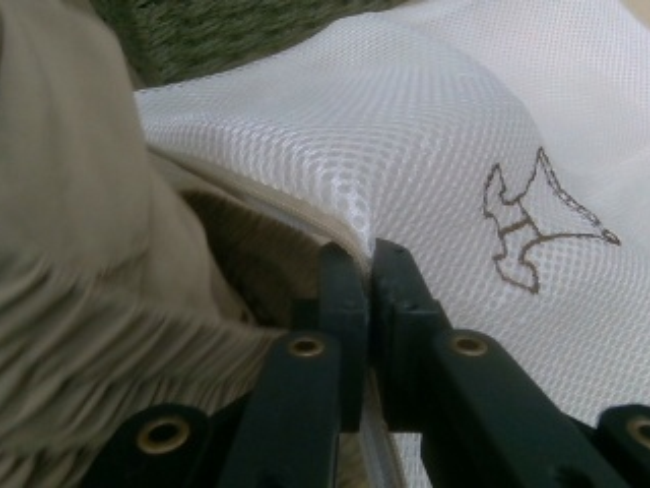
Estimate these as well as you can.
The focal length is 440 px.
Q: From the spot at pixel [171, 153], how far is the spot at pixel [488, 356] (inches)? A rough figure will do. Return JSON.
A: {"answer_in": 5}
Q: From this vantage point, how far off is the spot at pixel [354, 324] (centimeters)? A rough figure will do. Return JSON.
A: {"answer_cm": 8}
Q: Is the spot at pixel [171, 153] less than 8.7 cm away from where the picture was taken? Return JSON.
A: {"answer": false}
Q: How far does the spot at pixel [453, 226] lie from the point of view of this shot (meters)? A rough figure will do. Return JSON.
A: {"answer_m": 0.14}
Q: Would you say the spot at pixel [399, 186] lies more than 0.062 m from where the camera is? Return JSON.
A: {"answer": true}
